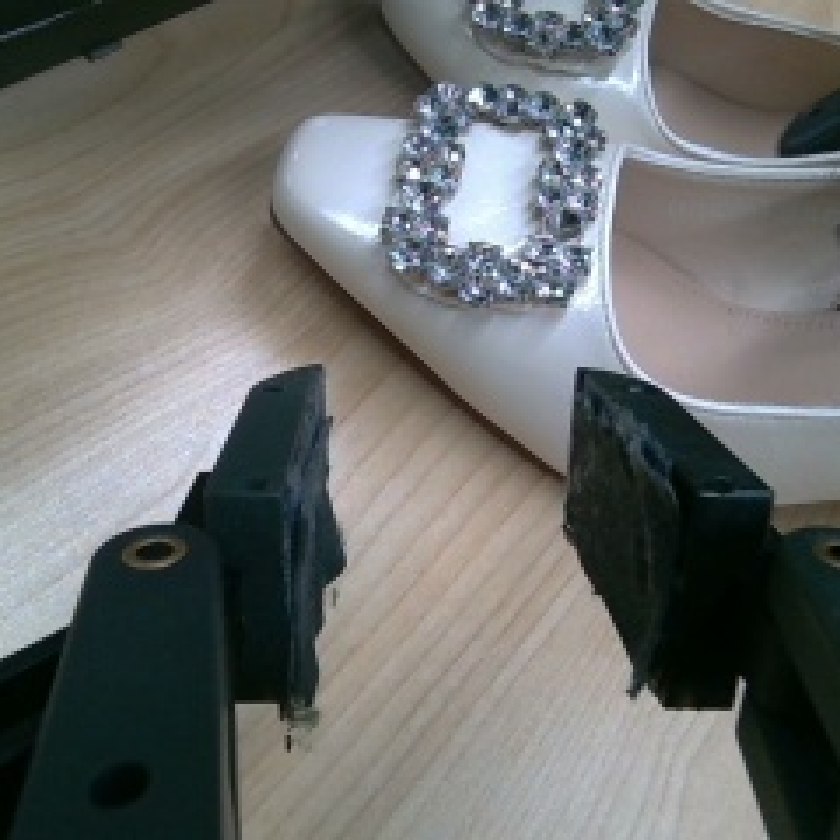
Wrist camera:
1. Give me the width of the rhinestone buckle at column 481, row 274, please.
4.0 cm.
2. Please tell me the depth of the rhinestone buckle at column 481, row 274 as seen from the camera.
14.7 cm.
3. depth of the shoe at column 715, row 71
24.8 cm.
